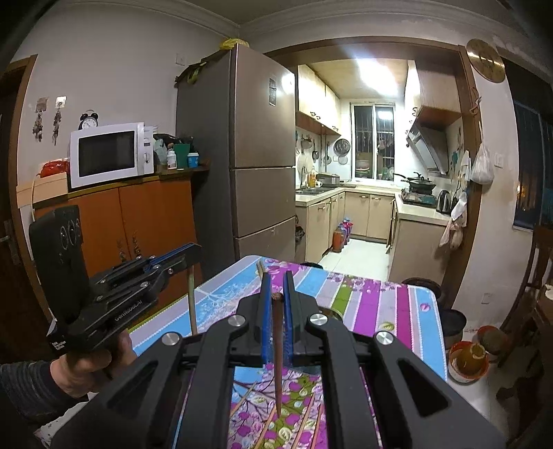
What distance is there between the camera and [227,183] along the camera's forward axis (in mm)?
1018

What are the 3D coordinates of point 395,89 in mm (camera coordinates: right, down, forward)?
(1692, -1997, 2215)

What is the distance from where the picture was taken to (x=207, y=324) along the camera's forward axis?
503 millimetres

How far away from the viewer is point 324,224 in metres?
2.359

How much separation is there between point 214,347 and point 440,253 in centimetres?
185.5

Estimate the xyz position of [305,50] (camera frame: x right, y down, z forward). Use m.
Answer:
(0.212, -1.381, 1.206)

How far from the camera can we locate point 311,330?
0.074 meters

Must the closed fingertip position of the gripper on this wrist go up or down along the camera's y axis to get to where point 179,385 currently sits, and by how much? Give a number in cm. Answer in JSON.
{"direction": "down", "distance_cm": 1.9}

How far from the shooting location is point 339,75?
2095mm

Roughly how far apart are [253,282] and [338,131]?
10.140ft

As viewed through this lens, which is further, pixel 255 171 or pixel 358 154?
pixel 358 154

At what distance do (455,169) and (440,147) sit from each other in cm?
37.2

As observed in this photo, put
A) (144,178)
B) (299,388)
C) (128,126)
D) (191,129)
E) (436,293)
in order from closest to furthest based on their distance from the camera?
(299,388), (128,126), (144,178), (191,129), (436,293)

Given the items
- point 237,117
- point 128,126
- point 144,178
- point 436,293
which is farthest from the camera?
point 436,293

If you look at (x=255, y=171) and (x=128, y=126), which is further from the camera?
(x=255, y=171)

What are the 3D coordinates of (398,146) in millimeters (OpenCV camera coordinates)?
(1989, -1354, 2887)

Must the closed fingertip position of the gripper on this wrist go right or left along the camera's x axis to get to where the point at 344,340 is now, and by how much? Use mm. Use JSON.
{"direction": "right", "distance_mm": 22}

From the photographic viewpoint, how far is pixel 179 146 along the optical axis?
928 mm

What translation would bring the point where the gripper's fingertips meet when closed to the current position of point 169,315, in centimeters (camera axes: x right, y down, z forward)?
(-31.5, 21.6, 39.2)

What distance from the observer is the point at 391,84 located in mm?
2069

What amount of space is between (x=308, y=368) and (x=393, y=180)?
3.533m

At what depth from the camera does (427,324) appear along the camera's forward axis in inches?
17.28

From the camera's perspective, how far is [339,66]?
1861 millimetres

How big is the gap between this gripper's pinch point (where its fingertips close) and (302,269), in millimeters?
688

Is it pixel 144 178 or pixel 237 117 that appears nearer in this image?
pixel 144 178

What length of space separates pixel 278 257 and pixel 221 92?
3.447 ft

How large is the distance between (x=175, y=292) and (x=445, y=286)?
1.961 m
